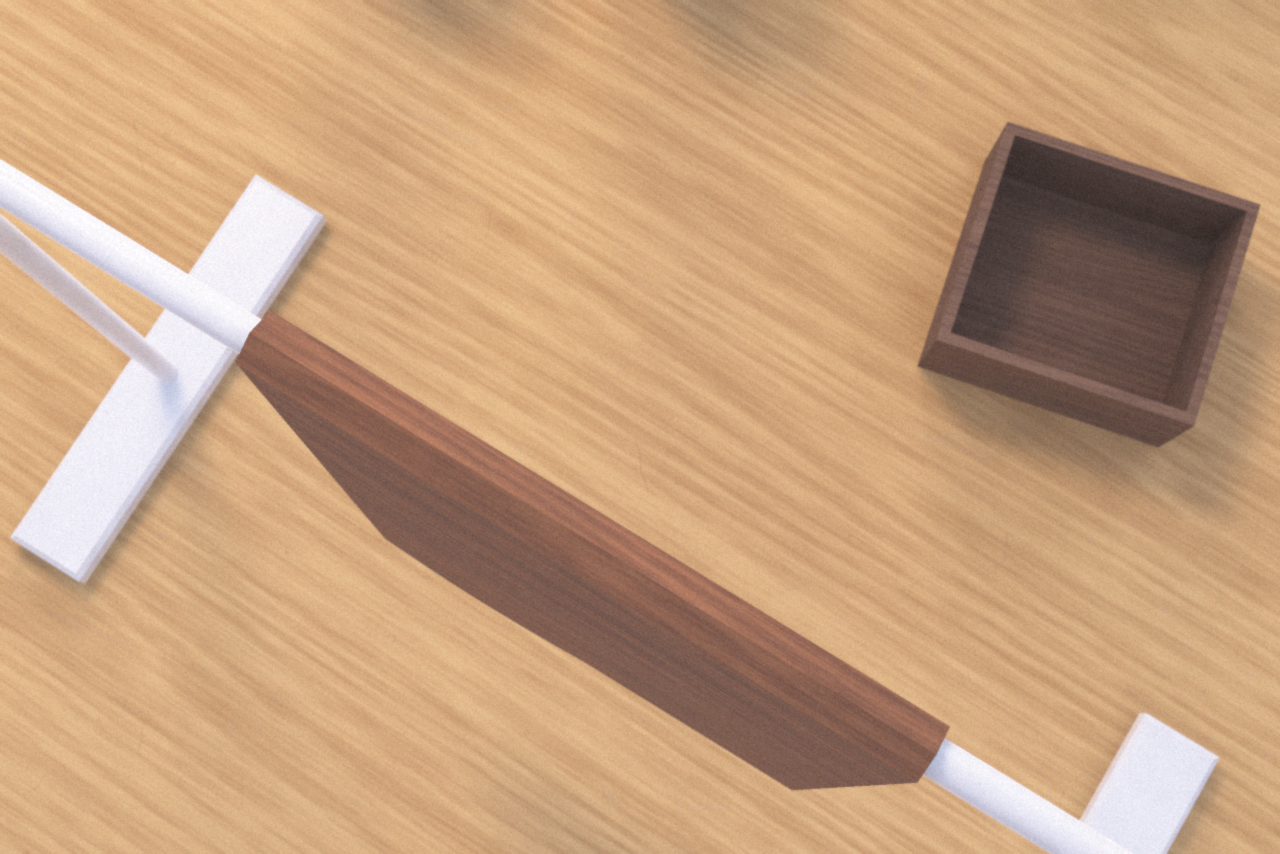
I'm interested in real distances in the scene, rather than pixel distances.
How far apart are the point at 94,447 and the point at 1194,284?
16.14 inches

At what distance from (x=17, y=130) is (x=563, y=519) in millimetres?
451

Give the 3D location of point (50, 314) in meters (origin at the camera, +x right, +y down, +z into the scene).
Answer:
(-0.220, -0.042, 0.712)

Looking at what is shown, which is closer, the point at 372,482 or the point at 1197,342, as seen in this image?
the point at 372,482

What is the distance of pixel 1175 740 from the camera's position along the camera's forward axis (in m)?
0.674

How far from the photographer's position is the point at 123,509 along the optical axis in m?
0.688

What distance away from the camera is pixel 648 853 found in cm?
67.8

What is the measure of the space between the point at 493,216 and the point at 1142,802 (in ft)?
1.042

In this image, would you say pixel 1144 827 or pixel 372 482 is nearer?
pixel 372 482

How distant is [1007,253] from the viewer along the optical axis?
2.342ft

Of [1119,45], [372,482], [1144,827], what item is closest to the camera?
[372,482]

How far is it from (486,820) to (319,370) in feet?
1.165

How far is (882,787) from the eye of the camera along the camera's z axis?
2.239 feet

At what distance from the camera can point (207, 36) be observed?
2.397 ft

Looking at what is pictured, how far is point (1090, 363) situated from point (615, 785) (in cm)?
23.4

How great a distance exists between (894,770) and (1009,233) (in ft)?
1.307

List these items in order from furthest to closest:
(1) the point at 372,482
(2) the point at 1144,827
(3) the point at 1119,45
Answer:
1. (3) the point at 1119,45
2. (2) the point at 1144,827
3. (1) the point at 372,482

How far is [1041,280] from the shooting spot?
712 millimetres

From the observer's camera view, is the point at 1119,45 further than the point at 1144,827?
Yes

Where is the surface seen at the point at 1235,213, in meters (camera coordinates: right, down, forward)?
(0.212, -0.076, 0.678)

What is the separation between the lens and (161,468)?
699mm

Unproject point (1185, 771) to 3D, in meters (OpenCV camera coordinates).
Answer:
(0.192, 0.121, 0.672)

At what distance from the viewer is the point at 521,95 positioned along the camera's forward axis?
0.727 metres
